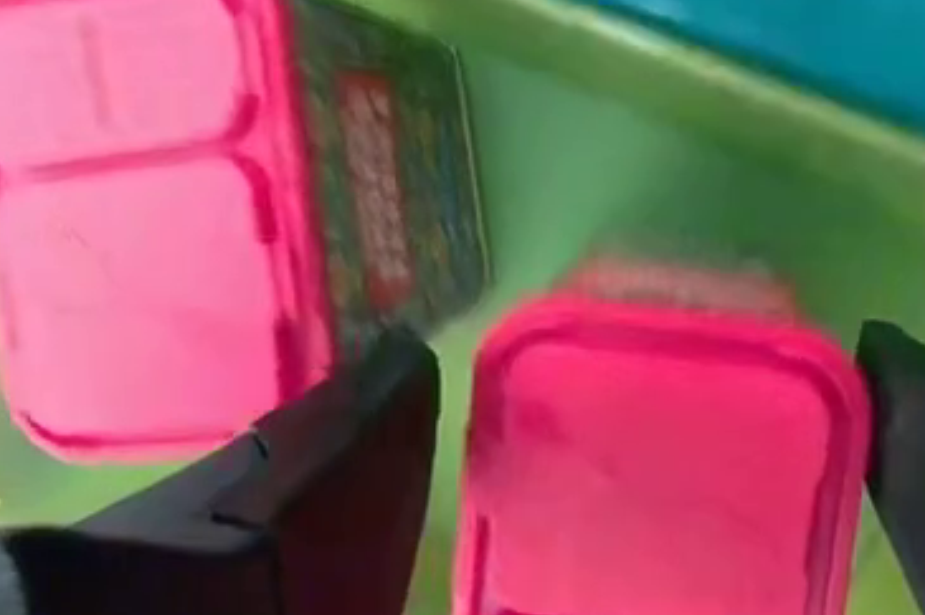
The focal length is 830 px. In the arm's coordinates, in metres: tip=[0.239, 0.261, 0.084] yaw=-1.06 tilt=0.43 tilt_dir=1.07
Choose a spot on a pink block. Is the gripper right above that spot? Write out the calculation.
Pink block: at (662, 484)
Spot straight below the gripper: (640, 371)
Gap right in the picture ≈ 0.005 m
Gap up in the picture ≈ -0.009 m
Picture right, in the arm's axes = (cos(yaw), sin(yaw)) = (cos(-1.06), sin(-1.06)) = (0.489, -0.872)
Picture up, in the arm's axes = (-sin(yaw), cos(yaw)) = (0.872, 0.489)
Move = gap right · picture right + gap up · picture up = 0.005 · (0.489, -0.872) + (-0.009) · (0.872, 0.489) = (-0.005, -0.009) m
Goal = tip + move = (0.239, 0.261) + (-0.005, -0.009) = (0.234, 0.252) m
Length of the move = √((-0.005)² + (-0.009)²) = 0.010 m
Lined up (within 0.02 m)? 0.010 < 0.02, so yes
